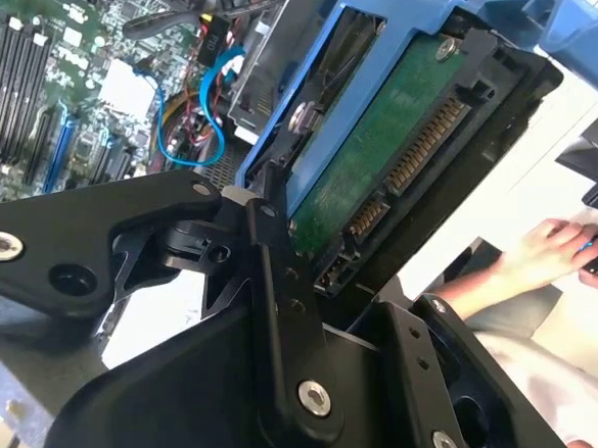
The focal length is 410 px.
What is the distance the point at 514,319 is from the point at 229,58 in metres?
0.991

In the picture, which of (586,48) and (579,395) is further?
(579,395)

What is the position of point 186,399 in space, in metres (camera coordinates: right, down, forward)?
(-0.017, 0.027, 0.063)

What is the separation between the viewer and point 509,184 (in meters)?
0.485

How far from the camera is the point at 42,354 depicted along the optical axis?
0.063 meters

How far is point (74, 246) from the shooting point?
2.77 inches

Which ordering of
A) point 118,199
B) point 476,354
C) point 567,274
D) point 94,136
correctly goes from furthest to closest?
point 567,274
point 94,136
point 476,354
point 118,199

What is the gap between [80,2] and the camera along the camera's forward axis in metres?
0.339

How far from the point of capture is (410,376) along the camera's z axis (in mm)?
84

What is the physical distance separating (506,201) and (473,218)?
43 millimetres

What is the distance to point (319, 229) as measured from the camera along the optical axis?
4.78 inches

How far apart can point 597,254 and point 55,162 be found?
0.731 meters

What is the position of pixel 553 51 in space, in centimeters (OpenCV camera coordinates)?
(5.0, -3.4, 8.0)

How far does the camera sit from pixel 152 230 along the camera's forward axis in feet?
0.308

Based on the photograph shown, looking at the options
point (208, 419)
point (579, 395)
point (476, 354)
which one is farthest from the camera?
point (579, 395)

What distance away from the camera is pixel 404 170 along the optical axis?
0.333ft

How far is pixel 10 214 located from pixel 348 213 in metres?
0.077

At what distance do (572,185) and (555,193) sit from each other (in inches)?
0.99

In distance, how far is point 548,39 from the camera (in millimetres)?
79

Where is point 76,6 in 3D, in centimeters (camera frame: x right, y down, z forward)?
(-19.4, -19.0, 34.1)

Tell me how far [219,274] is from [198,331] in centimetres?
3.4

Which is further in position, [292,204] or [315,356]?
[292,204]
